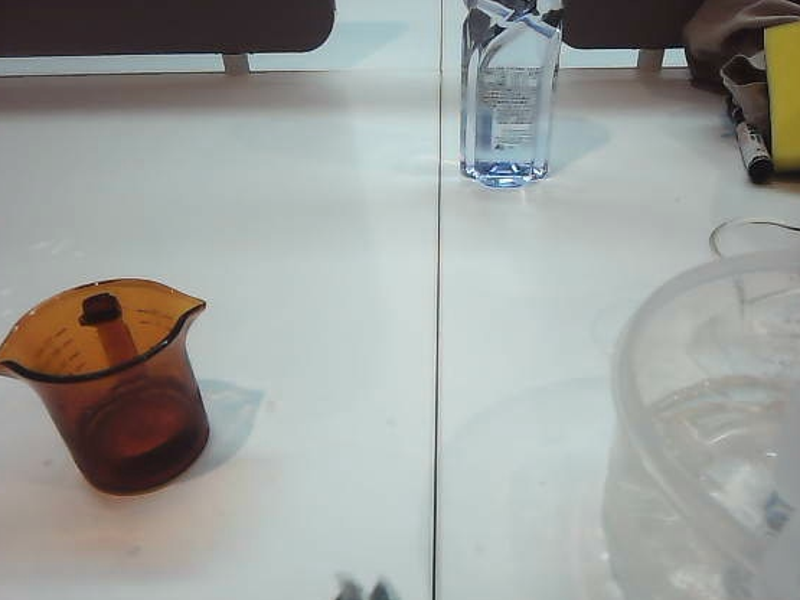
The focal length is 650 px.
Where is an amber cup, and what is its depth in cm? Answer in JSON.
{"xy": [111, 388], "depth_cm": 21.5}
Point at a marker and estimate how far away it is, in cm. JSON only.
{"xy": [751, 149], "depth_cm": 45.6}
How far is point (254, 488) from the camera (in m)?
0.251
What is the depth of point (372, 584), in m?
0.219
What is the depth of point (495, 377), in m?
0.298
